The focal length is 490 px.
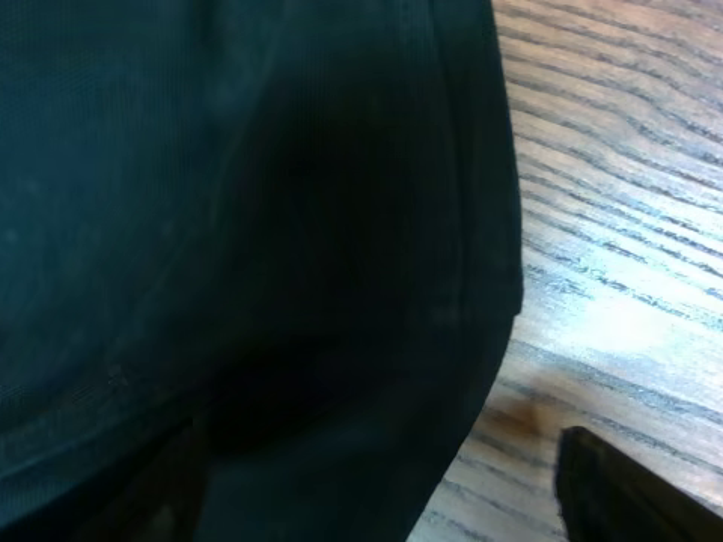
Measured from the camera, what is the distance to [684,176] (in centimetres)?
10.0

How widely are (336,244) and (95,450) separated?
0.08m

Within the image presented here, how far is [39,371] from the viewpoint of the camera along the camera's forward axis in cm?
12.7

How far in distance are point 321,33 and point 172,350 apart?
0.08 m

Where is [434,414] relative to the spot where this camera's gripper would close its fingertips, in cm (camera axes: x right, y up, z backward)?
(1.2, 0.2, -1.4)

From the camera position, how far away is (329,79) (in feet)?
0.36

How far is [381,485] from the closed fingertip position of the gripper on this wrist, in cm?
2.4

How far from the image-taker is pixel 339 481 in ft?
0.38

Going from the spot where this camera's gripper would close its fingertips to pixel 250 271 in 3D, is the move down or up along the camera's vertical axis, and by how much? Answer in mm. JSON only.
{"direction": "up", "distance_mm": 34}

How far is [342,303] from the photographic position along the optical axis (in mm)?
112

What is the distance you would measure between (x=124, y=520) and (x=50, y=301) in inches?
3.10

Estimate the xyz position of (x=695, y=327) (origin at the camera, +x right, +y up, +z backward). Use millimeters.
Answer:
(71, -12, -100)

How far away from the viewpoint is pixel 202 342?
0.12 meters

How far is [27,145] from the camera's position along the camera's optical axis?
0.411ft

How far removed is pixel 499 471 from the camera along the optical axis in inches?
4.27

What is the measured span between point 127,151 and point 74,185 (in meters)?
0.02

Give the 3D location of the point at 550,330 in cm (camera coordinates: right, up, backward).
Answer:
(4.2, -1.3, -10.6)

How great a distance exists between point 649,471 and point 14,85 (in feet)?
0.52

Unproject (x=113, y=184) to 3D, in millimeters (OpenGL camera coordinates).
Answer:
(-60, 21, -122)

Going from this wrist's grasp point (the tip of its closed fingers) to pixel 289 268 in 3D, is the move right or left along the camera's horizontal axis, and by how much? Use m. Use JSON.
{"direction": "left", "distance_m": 0.021}

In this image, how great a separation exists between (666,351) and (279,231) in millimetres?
90

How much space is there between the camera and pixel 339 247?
0.11 meters
